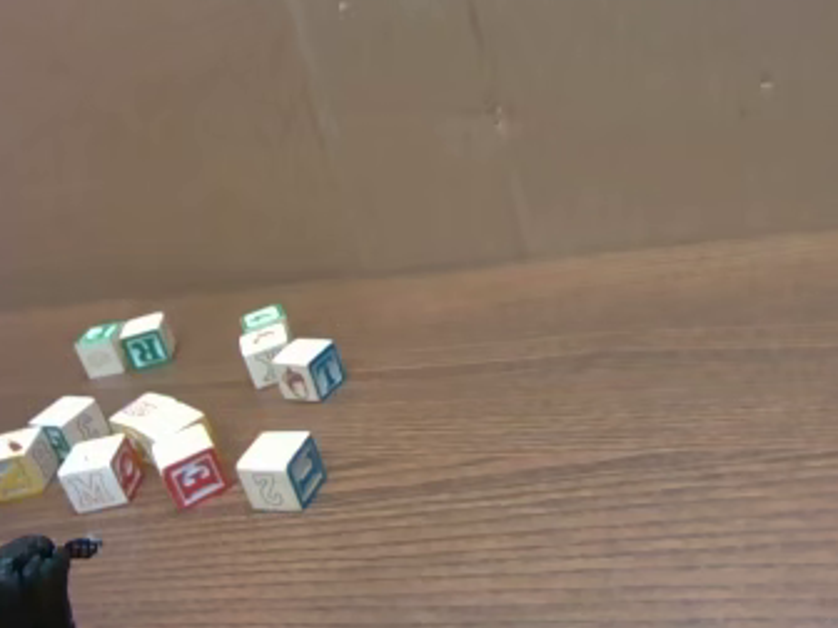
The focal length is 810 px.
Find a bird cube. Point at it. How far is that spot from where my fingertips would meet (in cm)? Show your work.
Where the fingertips would meet: at (492, 582), depth ≈ 9.5 cm
Bird cube: at (283, 474), depth ≈ 41.4 cm
Forward = object depth - fingertip depth = 41.4 - 9.5 = 31.9 cm
Right of the fingertips ≈ -10.8 cm
Down from the fingertips ≈ 6.2 cm
Straight-line distance = √(forward² + right² + down²) = √(31.9² + (-10.8)² + 6.2²) = 34.2 cm
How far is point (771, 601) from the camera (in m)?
0.310
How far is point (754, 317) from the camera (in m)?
0.502
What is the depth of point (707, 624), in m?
0.307
